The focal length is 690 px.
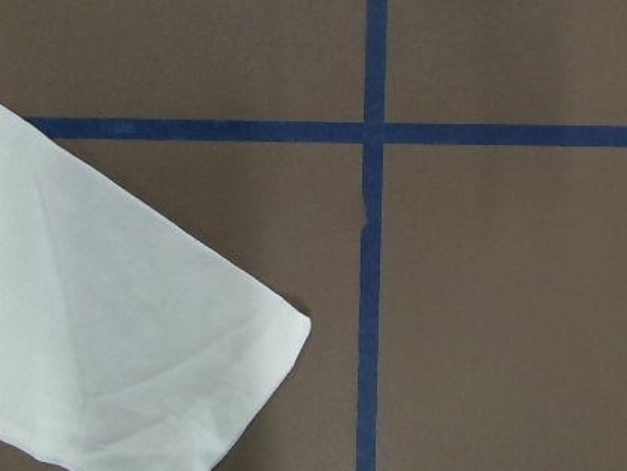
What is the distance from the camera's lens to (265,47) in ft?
1.101

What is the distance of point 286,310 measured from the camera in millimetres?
337

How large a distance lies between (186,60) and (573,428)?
0.853ft

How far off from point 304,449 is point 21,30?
0.801 feet

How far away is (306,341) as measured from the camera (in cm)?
33.8

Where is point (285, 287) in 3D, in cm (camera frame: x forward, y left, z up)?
(33.8, 1.4, -2.6)

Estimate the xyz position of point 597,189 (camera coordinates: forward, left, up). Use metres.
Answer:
(0.328, -0.137, 0.022)

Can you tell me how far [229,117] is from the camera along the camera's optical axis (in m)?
0.338

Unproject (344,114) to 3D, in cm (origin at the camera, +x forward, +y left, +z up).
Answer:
(33.4, -1.5, 5.8)

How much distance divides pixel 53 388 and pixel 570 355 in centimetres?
25.5

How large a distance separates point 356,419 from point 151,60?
0.200 metres

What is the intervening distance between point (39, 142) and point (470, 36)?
0.212m

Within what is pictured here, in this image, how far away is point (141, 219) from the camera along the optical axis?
1.116ft

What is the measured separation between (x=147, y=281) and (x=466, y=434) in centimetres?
17.4

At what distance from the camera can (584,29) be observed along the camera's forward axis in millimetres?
326

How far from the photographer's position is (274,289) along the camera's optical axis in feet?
1.111

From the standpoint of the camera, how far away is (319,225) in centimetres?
33.6

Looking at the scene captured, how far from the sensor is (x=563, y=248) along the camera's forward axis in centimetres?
33.0
